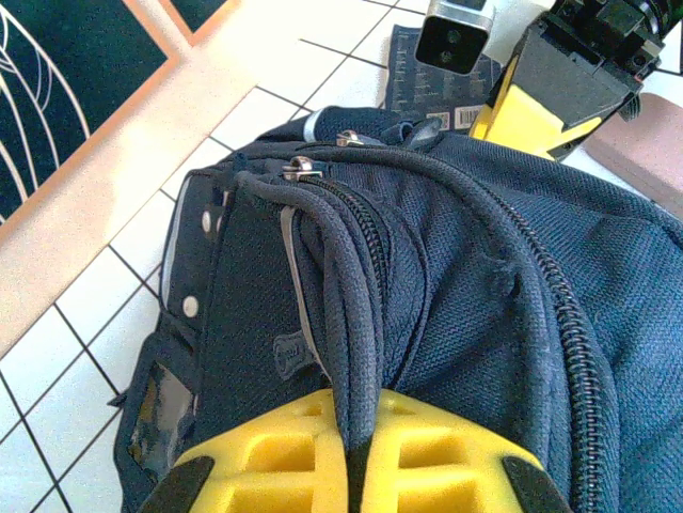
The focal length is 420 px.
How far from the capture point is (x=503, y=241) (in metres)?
0.099

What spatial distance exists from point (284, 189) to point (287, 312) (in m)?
0.033

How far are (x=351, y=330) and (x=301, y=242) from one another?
0.111ft

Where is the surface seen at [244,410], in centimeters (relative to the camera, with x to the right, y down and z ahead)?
(-2.7, 4.4, 12.1)

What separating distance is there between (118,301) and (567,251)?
0.512m

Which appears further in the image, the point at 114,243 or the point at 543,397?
the point at 114,243

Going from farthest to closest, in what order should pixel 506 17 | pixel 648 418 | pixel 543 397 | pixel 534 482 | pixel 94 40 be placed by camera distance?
1. pixel 94 40
2. pixel 506 17
3. pixel 648 418
4. pixel 543 397
5. pixel 534 482

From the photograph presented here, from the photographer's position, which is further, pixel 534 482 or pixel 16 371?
pixel 16 371

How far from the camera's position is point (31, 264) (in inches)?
19.67

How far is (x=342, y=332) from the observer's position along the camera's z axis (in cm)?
7.7

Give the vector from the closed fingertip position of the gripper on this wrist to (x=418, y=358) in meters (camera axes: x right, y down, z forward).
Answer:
(0.017, -0.012, 0.002)

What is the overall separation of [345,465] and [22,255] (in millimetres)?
566

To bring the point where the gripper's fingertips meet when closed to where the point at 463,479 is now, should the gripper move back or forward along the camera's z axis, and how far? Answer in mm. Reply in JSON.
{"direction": "back", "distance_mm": 34}

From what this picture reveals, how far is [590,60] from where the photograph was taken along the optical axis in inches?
8.83

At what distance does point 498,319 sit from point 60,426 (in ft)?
1.724

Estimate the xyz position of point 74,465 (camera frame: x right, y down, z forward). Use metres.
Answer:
(-0.273, 0.212, 0.429)

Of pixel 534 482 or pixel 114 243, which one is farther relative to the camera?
pixel 114 243

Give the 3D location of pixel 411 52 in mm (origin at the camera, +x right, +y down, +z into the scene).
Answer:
(89, -254, 518)

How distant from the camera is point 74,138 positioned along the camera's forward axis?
468 mm

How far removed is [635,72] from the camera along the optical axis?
0.223 metres

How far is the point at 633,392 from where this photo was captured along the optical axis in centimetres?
10.3

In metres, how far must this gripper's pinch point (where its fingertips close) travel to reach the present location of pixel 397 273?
0.033

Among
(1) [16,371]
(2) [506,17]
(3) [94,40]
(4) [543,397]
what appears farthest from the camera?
(1) [16,371]

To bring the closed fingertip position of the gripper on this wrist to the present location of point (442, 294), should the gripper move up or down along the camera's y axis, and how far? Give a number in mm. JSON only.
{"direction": "up", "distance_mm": 26}

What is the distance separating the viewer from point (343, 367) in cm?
7.5

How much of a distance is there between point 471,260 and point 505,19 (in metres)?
0.229

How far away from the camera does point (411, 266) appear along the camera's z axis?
0.098m
